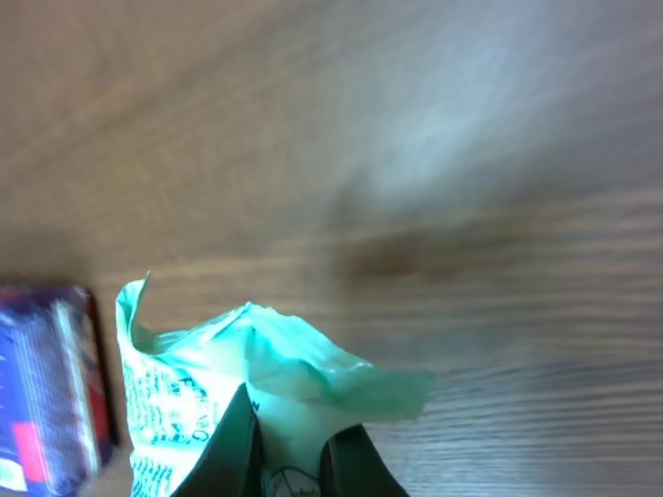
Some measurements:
### Which one is closer up, the spot at pixel x=249, y=424 or the spot at pixel x=66, y=358?
the spot at pixel x=249, y=424

### Tell me how far into the scene the spot at pixel x=591, y=158 sits, measured from the camera.
0.183 metres

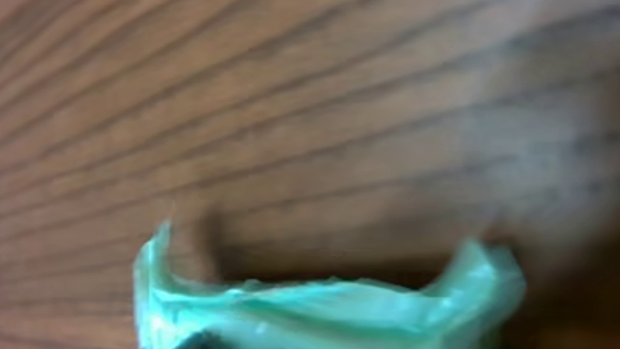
### Which one is closer up, the spot at pixel x=570, y=288 or the spot at pixel x=287, y=250?
the spot at pixel x=570, y=288

### Tell me how far into the scene the spot at pixel x=491, y=160 sits, measured from the camera.
0.089 metres

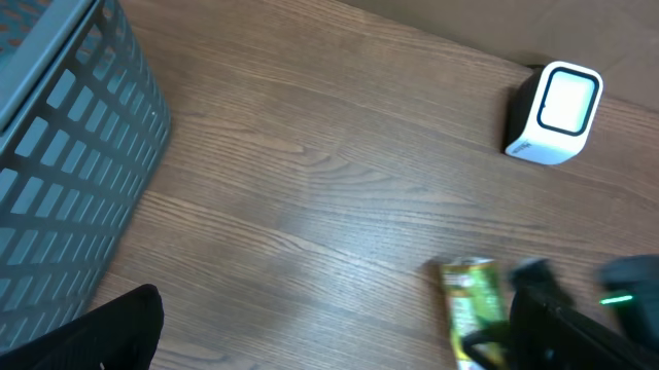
### Which one is closer up, the spot at pixel x=122, y=245 or the spot at pixel x=369, y=50?
the spot at pixel x=122, y=245

### Tell me how far into the scene the spot at pixel x=367, y=180 sits, measured from the camera.
0.473 metres

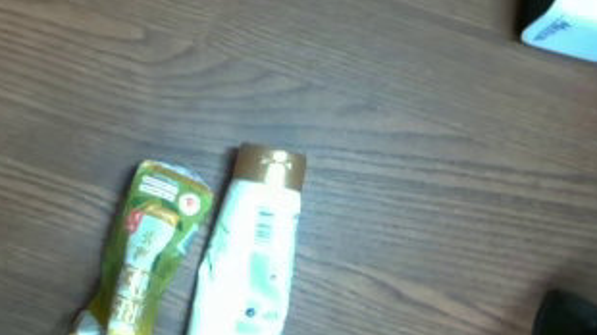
### Tell me how far into the scene the spot at pixel x=89, y=10 sits, measured from the camera.
0.442 metres

